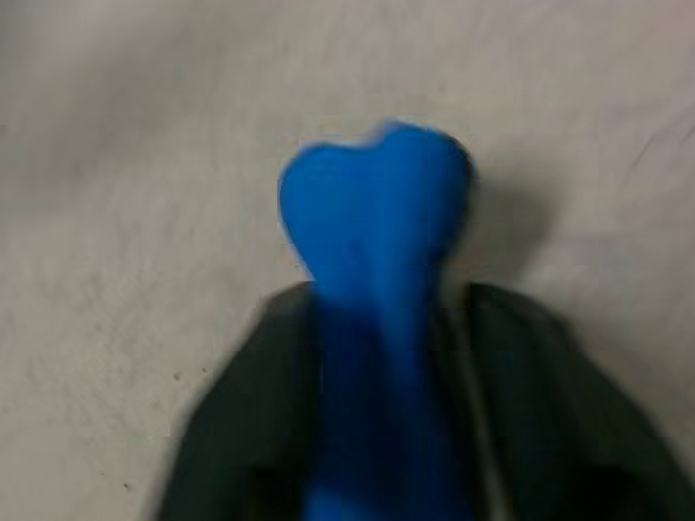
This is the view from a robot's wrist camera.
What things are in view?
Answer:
A blue object, dark gripper fingers, a pale surface
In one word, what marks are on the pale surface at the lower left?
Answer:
Specks
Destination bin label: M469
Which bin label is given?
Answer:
Bin M469
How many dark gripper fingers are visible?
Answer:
There are two dark gripper fingers.
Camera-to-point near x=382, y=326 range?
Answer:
3.5 inches
